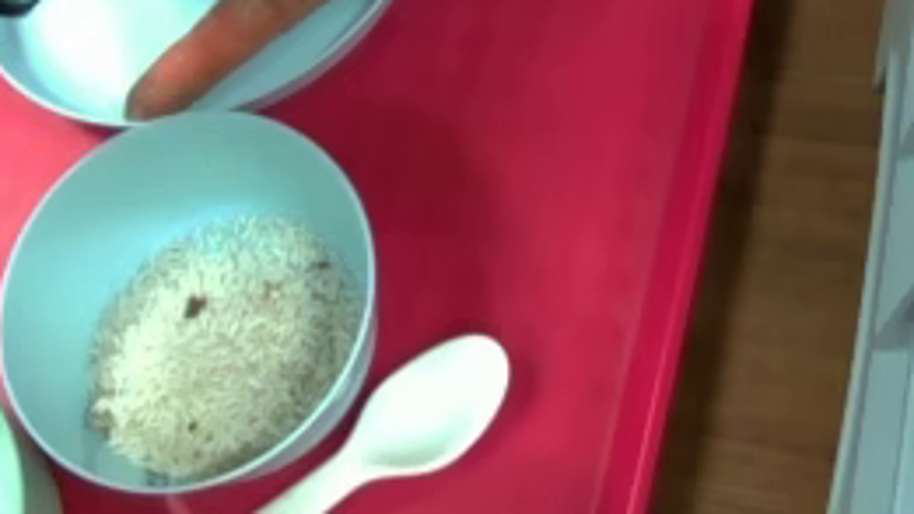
Would someone who claims the rice lies right of the image centre be mistaken?

yes

With the gripper at the image centre, which of its sides is more likely to bump the rice, left or right?

left

